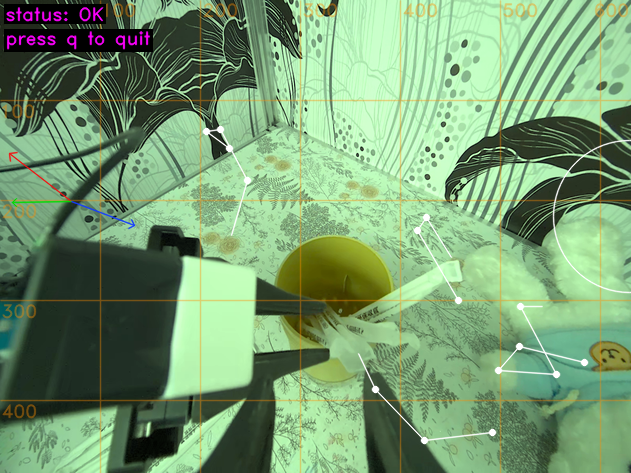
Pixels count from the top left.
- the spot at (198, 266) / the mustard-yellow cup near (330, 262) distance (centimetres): 26
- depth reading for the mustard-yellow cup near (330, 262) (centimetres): 32
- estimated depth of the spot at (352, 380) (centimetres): 34
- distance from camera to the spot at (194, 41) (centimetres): 57
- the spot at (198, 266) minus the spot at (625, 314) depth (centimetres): -22
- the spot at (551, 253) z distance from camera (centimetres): 36
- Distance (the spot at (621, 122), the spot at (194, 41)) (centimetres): 74
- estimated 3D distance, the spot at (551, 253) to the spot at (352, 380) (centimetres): 32
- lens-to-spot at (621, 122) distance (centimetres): 34
